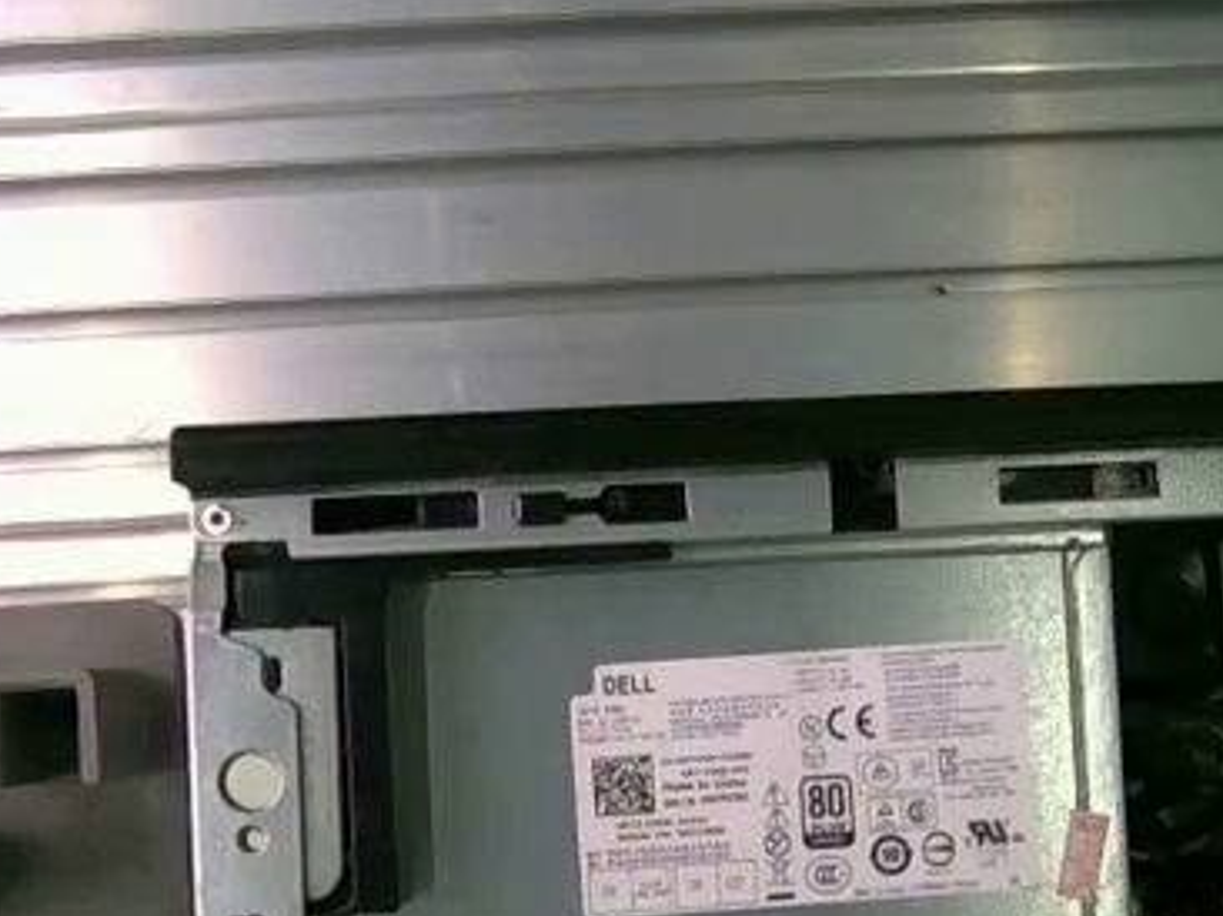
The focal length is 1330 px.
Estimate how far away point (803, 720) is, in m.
0.223
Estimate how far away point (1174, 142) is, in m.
0.391
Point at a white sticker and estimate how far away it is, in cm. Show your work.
Pixel: (837, 773)
Opposite edges: (577, 793), (1028, 765)
Span in the image = sqrt((1028 - 577)^2 + (793 - 765)^2) = 452 px
True span ≈ 7.6 cm
Depth = focal length * true span / span in the image = 1330 * 7.6 / 452 = 22.4 cm
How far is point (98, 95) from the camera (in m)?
0.383
